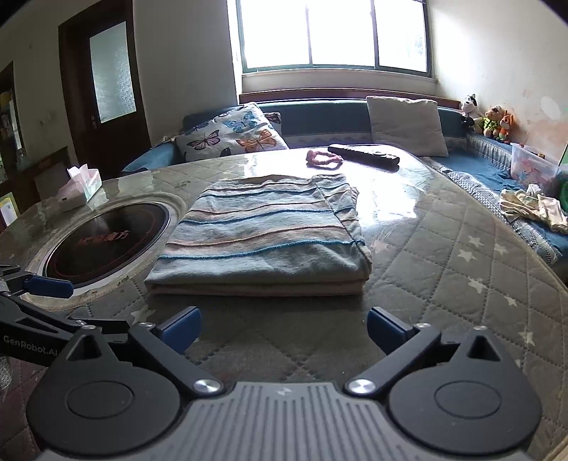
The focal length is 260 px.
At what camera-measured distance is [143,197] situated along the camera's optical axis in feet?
1.503

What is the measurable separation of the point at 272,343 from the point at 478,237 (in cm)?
27.2

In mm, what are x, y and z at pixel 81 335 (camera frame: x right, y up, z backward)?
(-69, -31, -66)

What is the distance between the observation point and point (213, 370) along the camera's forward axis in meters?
0.162

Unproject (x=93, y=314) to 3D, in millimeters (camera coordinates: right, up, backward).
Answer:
(-189, -69, -206)

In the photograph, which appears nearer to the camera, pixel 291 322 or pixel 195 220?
pixel 291 322

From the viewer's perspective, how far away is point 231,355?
17.2 cm

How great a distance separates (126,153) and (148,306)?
240.5 centimetres

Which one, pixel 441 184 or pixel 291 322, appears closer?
pixel 291 322

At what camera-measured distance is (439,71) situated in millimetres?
2007

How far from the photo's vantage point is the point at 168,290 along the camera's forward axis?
0.222 m

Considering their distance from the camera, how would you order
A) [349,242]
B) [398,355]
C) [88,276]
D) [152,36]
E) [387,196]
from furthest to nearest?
[152,36], [387,196], [88,276], [349,242], [398,355]

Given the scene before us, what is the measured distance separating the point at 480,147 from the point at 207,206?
7.037 feet

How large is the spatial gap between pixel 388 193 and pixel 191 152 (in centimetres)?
141.1

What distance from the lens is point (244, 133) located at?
4.946 ft

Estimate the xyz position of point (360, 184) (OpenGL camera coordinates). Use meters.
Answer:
(0.123, 0.097, -0.404)

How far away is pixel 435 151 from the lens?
63.80 inches

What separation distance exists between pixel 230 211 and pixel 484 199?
1.307 m

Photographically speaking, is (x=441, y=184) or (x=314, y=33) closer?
(x=441, y=184)

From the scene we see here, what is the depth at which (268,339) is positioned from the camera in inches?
7.17

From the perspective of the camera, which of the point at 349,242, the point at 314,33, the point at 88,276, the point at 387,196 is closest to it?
the point at 349,242

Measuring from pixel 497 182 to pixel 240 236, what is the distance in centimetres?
161.5

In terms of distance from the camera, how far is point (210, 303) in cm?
21.6
